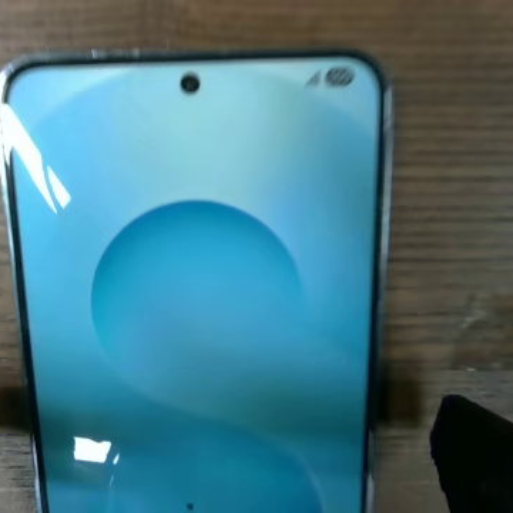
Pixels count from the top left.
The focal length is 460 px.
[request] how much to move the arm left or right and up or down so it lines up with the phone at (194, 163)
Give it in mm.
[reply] 3 millimeters to the left, 50 millimeters up
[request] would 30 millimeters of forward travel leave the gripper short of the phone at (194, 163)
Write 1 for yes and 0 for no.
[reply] 0
